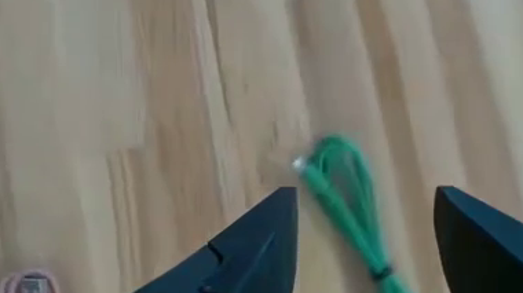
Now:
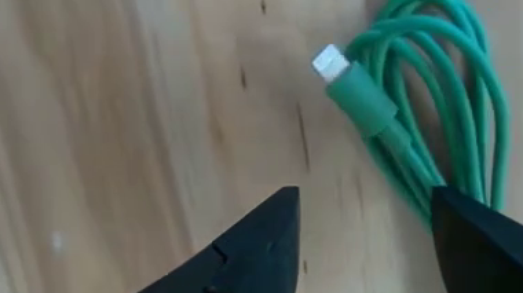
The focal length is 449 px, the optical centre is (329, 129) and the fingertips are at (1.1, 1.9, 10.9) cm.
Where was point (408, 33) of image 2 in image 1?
[331, 150]
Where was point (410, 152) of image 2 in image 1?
[339, 205]
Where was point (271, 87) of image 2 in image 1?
[274, 181]
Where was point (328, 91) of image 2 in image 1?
[302, 177]
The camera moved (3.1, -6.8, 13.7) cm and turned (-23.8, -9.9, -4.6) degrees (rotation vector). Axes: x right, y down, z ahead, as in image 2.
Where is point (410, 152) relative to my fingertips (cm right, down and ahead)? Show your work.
Same point in image 1: (339, 205)
Lens distortion: small
With the camera's turn undone = (339, 205) rotated by (23.8, 9.9, 4.6) degrees = (421, 19)
Shift in y = 19 - 152 = -133 px
Pixels from centre = 19 - 129 = -110 px
Depth = (focal length * move down - pixels from centre * move ahead) / shift = (449 * (-6.8) - (-110) * 13.7) / (-133) = (-3053.2 - (-1507)) / (-133) = -1546.2 / (-133) = 11.6 cm
Right of the camera = (x - centre x) * depth / focal length = (410 - 329) * 11.6 / 449 = 2.1 cm
Down from the camera = (y - centre y) * depth / focal length = (152 - 129) * 11.6 / 449 = 0.6 cm
Offset = (right, down, depth) - fingertips = (2.1, 0.6, 11.6) - (1.1, 1.9, 10.9) = (1.0, -1.3, 0.7) cm
Would closing now pinch that exact spot? maybe
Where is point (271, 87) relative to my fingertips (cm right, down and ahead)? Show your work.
Same point in image 1: (274, 181)
Lens distortion: small
With the camera's turn undone = (274, 181) rotated by (23.8, 9.9, 4.6) degrees = (356, -12)
Shift in y = -12 - 87 = -99 px
Pixels from centre = -12 - 129 = -141 px
Depth = (focal length * move down - pixels from centre * move ahead) / shift = (449 * (-6.8) - (-141) * 13.7) / (-99) = (-3053.2 - (-1931.7)) / (-99) = -1121.5 / (-99) = 11.3 cm
Right of the camera = (x - centre x) * depth / focal length = (271 - 329) * 11.3 / 449 = -1.5 cm
Down from the camera = (y - centre y) * depth / focal length = (87 - 129) * 11.3 / 449 = -1.1 cm
Offset = (right, down, depth) - fingertips = (-1.5, -1.1, 11.3) - (1.1, 1.9, 10.9) = (-2.6, -3.0, 0.4) cm
Would closing now pinch that exact spot? no
